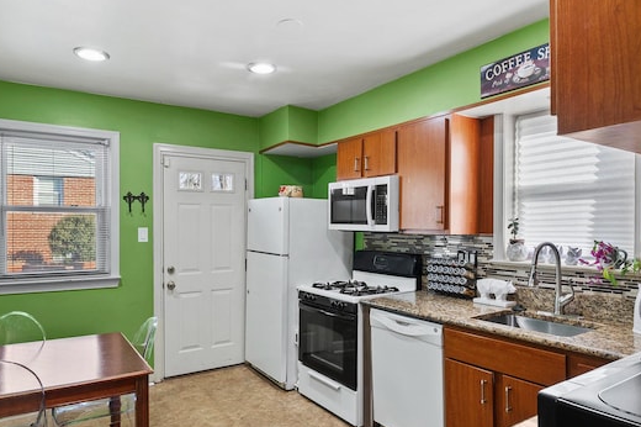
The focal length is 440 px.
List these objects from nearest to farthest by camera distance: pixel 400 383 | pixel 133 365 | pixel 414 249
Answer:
pixel 133 365
pixel 400 383
pixel 414 249

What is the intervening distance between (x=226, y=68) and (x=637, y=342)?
9.11ft

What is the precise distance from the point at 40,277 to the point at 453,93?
10.8 feet

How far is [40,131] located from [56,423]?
2.23 m

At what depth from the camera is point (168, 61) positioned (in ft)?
9.52

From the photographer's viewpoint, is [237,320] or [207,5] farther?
[237,320]

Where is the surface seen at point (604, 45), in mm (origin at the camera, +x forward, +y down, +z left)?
(537, -201, -340)

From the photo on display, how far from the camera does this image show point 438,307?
2.62 m

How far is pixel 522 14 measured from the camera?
2264 mm

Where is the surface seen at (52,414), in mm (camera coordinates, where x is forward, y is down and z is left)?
(2140, 990, 1324)

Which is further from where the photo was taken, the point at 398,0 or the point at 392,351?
the point at 392,351

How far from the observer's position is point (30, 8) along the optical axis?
2212 millimetres

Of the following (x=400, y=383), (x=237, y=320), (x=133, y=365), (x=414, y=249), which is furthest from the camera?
(x=237, y=320)

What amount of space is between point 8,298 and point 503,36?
12.4 ft

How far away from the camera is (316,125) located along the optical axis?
13.4 feet

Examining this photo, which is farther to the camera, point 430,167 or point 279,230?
point 279,230

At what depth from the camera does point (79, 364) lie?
2.15m

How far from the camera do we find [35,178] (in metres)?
3.39

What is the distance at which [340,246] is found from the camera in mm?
3941

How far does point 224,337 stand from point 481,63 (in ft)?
10.4

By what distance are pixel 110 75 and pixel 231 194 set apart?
4.84 feet

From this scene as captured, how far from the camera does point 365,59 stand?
9.46 feet

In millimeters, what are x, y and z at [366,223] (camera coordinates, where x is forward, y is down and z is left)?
(3316, 81, -347)
